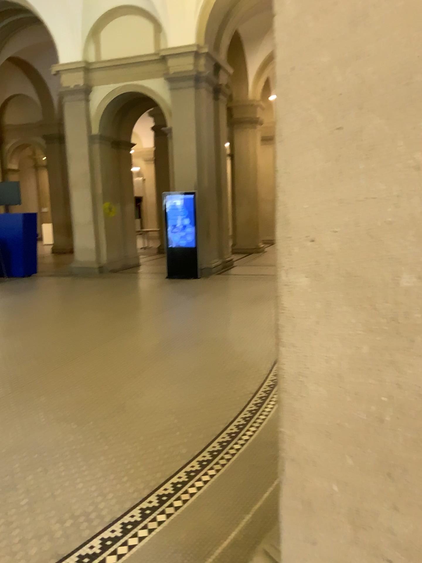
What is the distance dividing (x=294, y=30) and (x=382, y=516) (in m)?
1.14

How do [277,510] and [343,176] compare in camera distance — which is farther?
[277,510]

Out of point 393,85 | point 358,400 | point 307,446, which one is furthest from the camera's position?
point 307,446

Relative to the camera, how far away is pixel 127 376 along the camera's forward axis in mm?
4000

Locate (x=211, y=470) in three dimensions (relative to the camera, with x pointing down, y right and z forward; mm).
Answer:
(1027, -5, 2514)

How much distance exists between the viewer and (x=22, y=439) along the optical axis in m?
2.92

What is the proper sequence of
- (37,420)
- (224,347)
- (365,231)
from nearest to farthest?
(365,231)
(37,420)
(224,347)

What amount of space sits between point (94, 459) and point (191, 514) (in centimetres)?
76

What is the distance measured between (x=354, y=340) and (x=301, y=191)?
1.21 feet

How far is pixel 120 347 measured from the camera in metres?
4.75

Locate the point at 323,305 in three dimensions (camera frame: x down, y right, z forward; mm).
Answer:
(61, 263, 1104)

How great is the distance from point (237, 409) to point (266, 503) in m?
1.08

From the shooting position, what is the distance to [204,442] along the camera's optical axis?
2826mm

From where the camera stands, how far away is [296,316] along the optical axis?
3.85ft

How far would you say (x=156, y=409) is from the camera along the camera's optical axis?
3.33 m

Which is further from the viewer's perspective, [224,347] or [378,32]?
[224,347]

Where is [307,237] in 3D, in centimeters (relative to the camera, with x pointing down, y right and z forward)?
(-10, 23, 111)

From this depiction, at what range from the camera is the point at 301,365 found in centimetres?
117

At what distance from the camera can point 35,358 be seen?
4.47 meters

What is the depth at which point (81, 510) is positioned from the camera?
7.26 feet

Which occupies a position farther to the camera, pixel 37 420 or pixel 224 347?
pixel 224 347

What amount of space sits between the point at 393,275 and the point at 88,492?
2017mm

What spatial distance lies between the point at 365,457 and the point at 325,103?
0.80 metres
